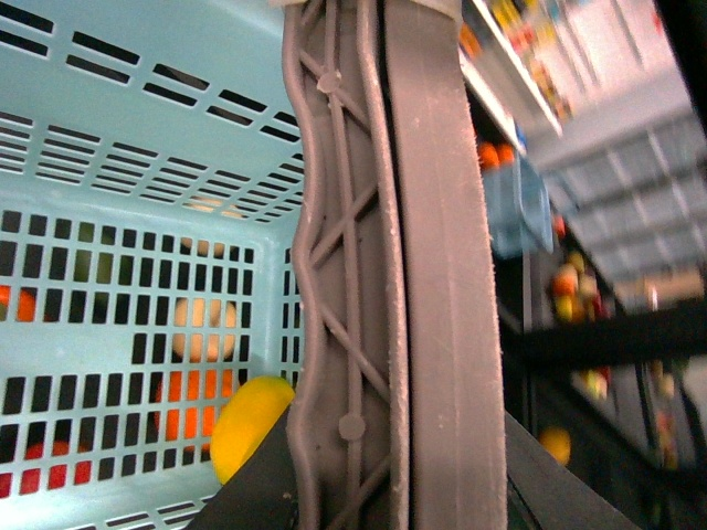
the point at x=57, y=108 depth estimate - 0.204 meters
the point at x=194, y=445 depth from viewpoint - 0.316 meters
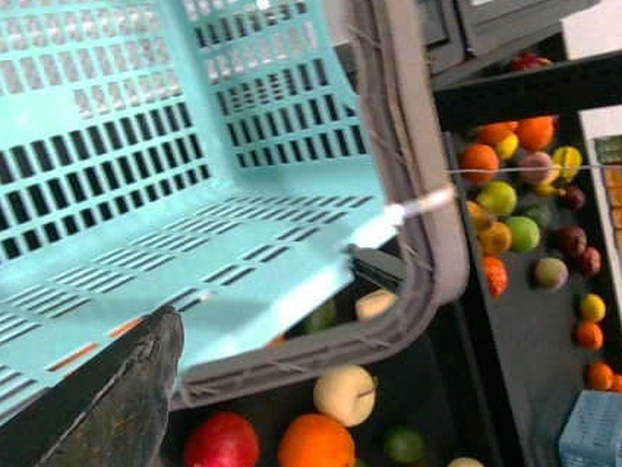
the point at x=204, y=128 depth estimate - 0.507 meters
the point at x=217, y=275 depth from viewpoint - 0.340 meters
